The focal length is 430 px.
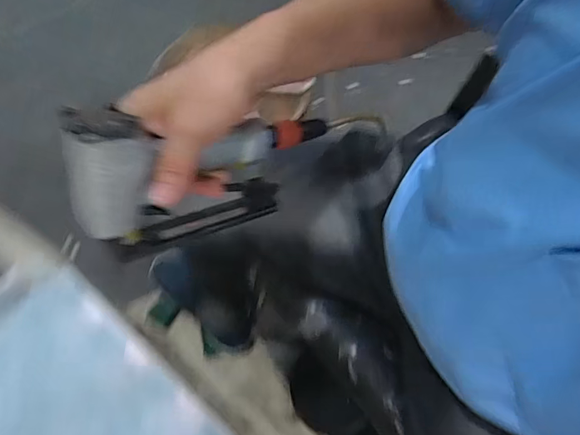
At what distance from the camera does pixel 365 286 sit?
0.547m

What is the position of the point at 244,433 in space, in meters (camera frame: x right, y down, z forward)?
(-0.091, 0.436, 0.876)

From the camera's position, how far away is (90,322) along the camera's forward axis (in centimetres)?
56.5

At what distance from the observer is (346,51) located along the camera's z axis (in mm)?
382

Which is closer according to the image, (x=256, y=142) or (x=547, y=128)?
(x=547, y=128)

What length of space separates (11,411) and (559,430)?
0.576 m

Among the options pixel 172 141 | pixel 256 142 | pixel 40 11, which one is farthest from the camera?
pixel 40 11

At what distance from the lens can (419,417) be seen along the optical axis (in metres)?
0.511

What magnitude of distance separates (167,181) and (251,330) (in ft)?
2.295

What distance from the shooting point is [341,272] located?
0.549 metres

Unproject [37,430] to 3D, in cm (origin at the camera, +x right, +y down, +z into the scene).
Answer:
(-30.4, 25.7, 52.2)

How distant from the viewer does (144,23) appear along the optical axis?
1.456m

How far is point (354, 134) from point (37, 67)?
1313 millimetres

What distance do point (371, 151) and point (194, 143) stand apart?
0.270 m

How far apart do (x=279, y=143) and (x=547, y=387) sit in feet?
0.969

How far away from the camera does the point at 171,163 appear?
0.323 m

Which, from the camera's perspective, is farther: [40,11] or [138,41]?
[138,41]

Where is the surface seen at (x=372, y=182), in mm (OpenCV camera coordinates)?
(97, -41, 513)

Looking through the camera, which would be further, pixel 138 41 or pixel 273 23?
pixel 138 41

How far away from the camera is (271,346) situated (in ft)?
3.152

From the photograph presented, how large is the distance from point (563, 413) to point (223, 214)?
12.17 inches

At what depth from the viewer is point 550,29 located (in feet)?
0.758

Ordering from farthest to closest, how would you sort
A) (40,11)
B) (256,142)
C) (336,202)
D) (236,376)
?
(40,11) > (236,376) > (336,202) > (256,142)
